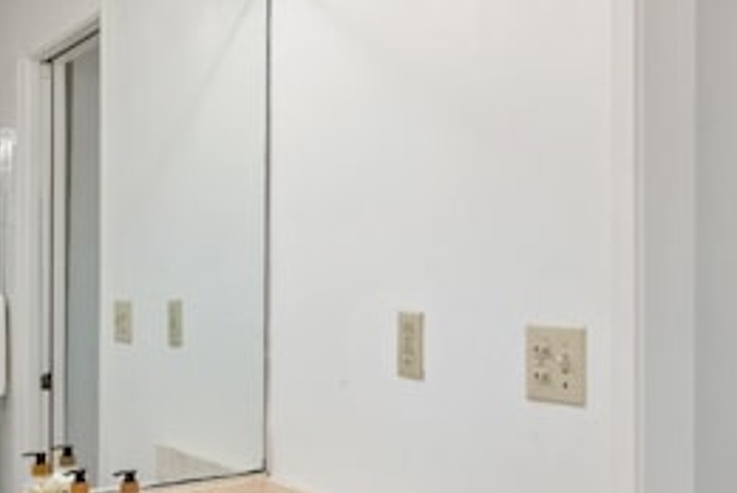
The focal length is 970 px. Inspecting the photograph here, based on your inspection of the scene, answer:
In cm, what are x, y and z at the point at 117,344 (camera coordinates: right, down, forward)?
(-49, 20, 194)

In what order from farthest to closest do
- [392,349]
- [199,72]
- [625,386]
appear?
[199,72] → [392,349] → [625,386]

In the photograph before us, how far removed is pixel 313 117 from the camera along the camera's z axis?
1921mm

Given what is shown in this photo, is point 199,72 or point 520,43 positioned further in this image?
point 199,72

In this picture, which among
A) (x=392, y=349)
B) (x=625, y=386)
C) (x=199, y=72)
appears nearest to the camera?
(x=625, y=386)

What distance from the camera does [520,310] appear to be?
1440mm

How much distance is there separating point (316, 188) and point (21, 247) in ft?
1.80

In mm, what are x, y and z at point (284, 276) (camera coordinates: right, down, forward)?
(-164, 64, 1979)

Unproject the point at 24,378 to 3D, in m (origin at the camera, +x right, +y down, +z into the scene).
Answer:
(-0.63, 0.25, 1.83)

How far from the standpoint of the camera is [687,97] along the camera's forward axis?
136 cm

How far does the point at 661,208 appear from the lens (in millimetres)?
1302

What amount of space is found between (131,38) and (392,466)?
3.23ft

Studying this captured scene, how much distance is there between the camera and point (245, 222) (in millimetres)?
2040

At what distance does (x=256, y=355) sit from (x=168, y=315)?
19 cm

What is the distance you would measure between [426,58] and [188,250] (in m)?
0.68

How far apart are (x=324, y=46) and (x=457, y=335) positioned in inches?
26.1

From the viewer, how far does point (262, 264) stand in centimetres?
203

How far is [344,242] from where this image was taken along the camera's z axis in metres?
1.81

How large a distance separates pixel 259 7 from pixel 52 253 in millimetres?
648

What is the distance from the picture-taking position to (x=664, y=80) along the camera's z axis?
4.33 feet

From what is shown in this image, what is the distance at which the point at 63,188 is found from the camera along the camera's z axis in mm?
1914

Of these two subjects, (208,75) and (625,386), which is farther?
(208,75)
